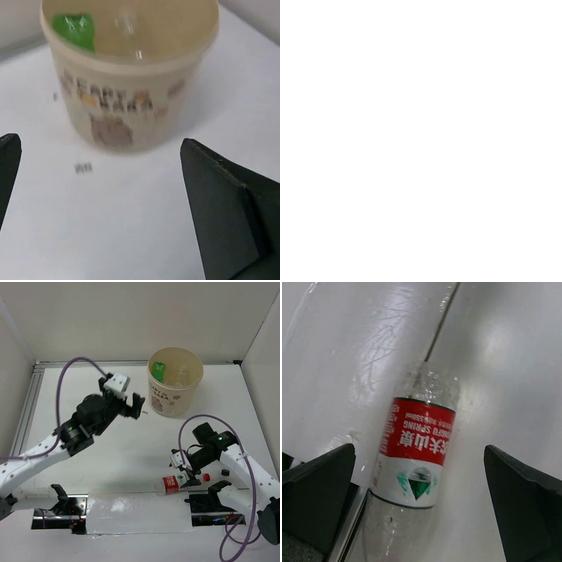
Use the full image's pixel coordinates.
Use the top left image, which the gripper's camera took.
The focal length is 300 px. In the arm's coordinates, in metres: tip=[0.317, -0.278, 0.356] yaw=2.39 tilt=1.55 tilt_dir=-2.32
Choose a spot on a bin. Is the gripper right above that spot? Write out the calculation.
Bin: at (126, 104)
Spot straight below the gripper: (97, 270)
Gap right in the image ≈ 0.031 m
Gap up in the image ≈ 0.169 m
Image right, in the arm's axes = (cos(yaw), sin(yaw)) = (cos(2.39), sin(2.39)) = (-0.731, 0.683)
Image up, in the arm's axes = (-sin(yaw), cos(yaw)) = (-0.683, -0.731)
Move = gap right × image right + gap up × image up = 0.031 × (-0.731, 0.683) + 0.169 × (-0.683, -0.731) = (-0.138, -0.102) m
Goal = tip + move = (0.317, -0.278) + (-0.138, -0.102) = (0.179, -0.380) m
Distance to move = √((-0.138)² + (-0.102)²) = 0.172 m
Lined up (within 0.02 m)? 0.172 ≥ 0.02, so no
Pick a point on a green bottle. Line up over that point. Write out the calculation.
Green bottle: at (73, 29)
Spot straight below the gripper: (97, 270)
Gap right in the image ≈ -0.043 m
Gap up in the image ≈ 0.254 m
Image right, in the arm's axes = (cos(yaw), sin(yaw)) = (cos(2.39), sin(2.39)) = (-0.731, 0.683)
Image up, in the arm's axes = (-sin(yaw), cos(yaw)) = (-0.683, -0.731)
Move = gap right × image right + gap up × image up = -0.043 × (-0.731, 0.683) + 0.254 × (-0.683, -0.731) = (-0.142, -0.215) m
Goal = tip + move = (0.317, -0.278) + (-0.142, -0.215) = (0.175, -0.493) m
Distance to move = √((-0.142)² + (-0.215)²) = 0.258 m
Already lined up (within 0.02 m)? 0.258 ≥ 0.02, so no
